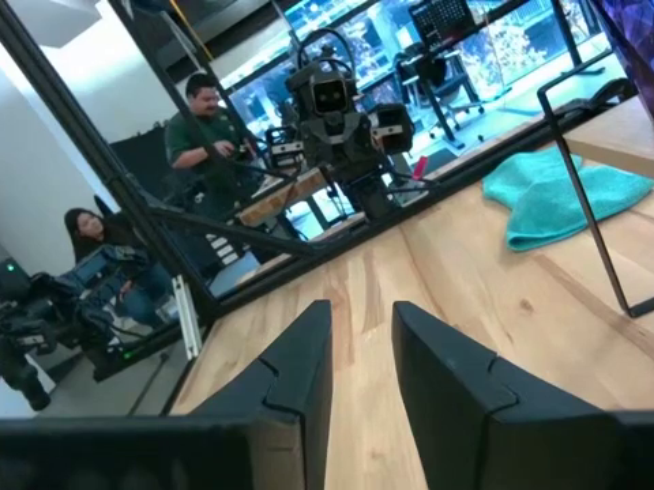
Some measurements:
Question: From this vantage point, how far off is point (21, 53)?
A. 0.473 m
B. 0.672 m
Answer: B. 0.672 m

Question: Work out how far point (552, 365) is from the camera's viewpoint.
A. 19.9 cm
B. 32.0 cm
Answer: B. 32.0 cm

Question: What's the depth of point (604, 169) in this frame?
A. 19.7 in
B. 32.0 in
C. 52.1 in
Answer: A. 19.7 in

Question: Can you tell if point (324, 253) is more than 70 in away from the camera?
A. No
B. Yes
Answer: A. No

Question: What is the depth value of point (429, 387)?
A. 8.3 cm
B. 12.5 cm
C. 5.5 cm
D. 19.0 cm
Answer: A. 8.3 cm

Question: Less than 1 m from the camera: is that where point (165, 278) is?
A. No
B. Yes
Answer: B. Yes

